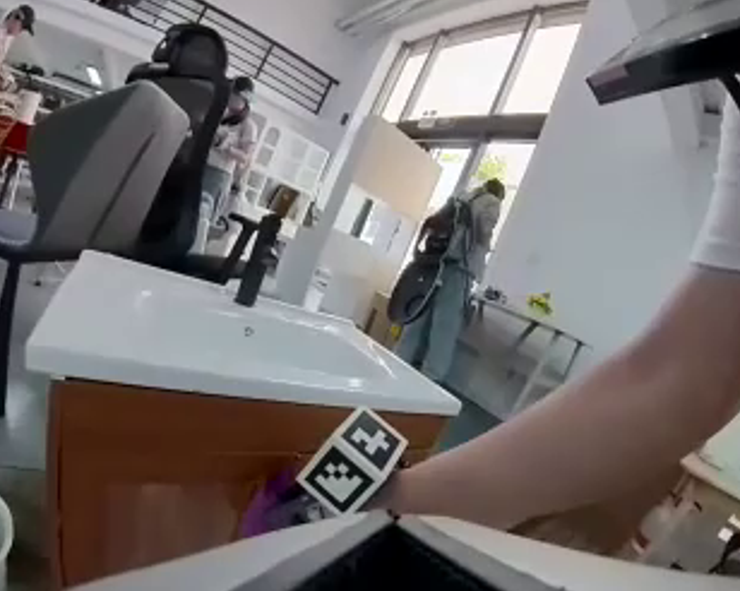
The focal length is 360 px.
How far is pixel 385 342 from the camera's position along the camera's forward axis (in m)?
2.779

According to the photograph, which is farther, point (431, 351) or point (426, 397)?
point (431, 351)

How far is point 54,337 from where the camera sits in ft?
0.920

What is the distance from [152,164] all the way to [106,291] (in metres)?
0.539

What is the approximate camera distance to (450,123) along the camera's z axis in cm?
421.8

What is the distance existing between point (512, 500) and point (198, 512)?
1.249 ft

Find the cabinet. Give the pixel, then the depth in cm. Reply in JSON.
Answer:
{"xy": [142, 481], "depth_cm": 33.8}

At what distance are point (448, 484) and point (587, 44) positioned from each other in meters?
4.100

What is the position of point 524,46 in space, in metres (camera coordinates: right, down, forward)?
(1.747, -2.951, 3.666)

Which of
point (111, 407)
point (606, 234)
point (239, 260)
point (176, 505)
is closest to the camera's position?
point (111, 407)

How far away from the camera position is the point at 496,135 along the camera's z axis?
12.046 ft

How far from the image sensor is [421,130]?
458.4 centimetres

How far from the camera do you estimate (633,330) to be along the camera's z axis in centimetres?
211.9

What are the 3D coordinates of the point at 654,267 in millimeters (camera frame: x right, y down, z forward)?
(1940, -239, 2097)

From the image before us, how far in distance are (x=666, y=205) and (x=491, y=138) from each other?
2087 mm

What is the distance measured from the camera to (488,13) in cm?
416.7

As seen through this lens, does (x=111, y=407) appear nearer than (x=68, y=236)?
Yes

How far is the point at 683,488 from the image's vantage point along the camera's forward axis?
4.232ft
